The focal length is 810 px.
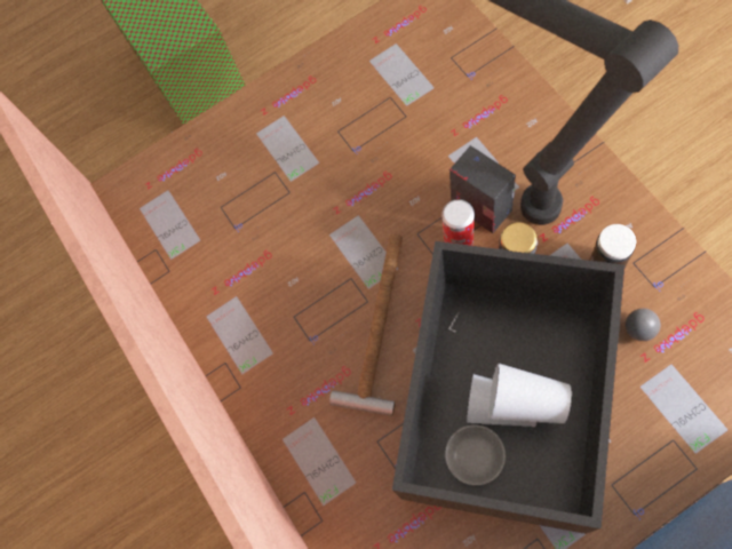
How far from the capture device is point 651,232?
57.10 inches

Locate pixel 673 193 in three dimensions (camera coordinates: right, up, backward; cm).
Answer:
(90.9, 23.9, -238.6)

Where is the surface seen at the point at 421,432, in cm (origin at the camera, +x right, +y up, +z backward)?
(9.5, -27.0, -137.5)

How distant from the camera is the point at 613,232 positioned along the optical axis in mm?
1328

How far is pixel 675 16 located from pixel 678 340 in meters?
1.605

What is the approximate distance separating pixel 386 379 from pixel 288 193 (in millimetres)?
417

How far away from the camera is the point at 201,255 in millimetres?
1547

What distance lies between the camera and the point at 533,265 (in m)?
1.300

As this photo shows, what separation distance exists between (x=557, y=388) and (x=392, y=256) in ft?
1.299

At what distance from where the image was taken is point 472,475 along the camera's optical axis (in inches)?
52.56

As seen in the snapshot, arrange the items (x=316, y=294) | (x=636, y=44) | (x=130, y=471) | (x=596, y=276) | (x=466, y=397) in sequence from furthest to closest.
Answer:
(x=130, y=471), (x=316, y=294), (x=466, y=397), (x=596, y=276), (x=636, y=44)

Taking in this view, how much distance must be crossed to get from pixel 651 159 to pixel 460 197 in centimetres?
121.9

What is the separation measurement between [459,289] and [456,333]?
0.082 metres

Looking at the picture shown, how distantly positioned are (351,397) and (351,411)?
0.032 meters

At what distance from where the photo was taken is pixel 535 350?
4.592 feet

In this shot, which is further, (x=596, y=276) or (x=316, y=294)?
(x=316, y=294)

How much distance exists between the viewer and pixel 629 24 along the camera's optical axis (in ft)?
8.544

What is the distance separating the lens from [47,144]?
1444mm

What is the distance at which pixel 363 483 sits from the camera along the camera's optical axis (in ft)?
4.467

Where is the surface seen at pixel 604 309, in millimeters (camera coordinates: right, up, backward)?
(396, -58, -1339)

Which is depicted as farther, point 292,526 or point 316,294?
point 316,294

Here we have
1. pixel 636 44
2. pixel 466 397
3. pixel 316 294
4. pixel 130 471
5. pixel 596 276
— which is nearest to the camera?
pixel 636 44
